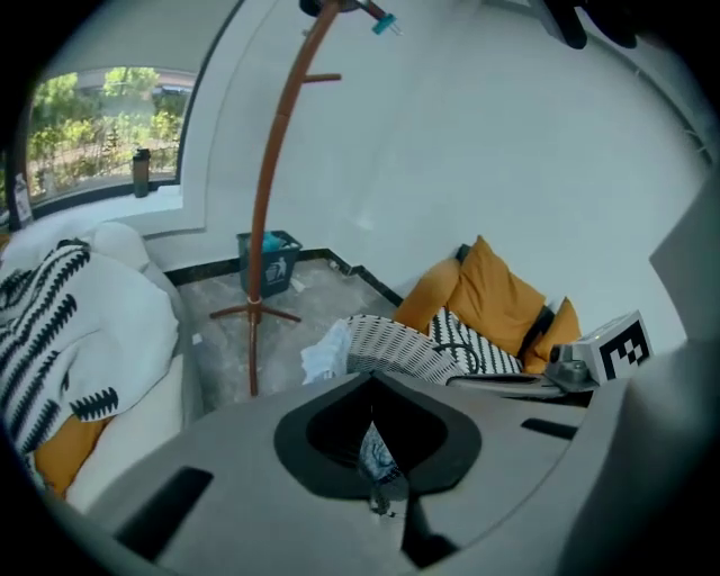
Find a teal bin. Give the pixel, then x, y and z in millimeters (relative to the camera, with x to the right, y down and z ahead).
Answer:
(269, 261), at (-412, -116, 669)

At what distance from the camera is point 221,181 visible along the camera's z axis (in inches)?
19.40

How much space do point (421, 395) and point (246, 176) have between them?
89.7cm

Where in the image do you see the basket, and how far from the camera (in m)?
(393, 350), 0.458 m

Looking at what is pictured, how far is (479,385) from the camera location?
12.0cm

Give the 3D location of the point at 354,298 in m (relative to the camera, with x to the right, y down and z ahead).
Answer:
(-0.071, 0.068, 1.135)

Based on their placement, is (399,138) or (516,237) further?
(399,138)

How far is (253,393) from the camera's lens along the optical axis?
1.481 feet

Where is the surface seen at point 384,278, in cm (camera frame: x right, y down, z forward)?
(13.7, -7.4, 124.4)

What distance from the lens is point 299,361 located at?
63.4 centimetres

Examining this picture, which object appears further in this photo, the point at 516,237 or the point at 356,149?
the point at 356,149

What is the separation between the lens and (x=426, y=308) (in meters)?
0.455

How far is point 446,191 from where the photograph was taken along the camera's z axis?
849 mm

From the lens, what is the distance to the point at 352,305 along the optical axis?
3.526 feet

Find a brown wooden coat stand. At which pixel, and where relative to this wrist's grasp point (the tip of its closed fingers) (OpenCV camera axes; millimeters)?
(263, 201), offset (-233, -245, 211)

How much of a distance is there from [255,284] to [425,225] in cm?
94.2

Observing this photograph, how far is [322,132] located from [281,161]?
25.7 cm

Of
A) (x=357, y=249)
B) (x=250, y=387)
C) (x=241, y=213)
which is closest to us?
(x=250, y=387)

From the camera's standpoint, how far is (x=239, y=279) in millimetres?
798

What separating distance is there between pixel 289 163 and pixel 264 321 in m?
0.750
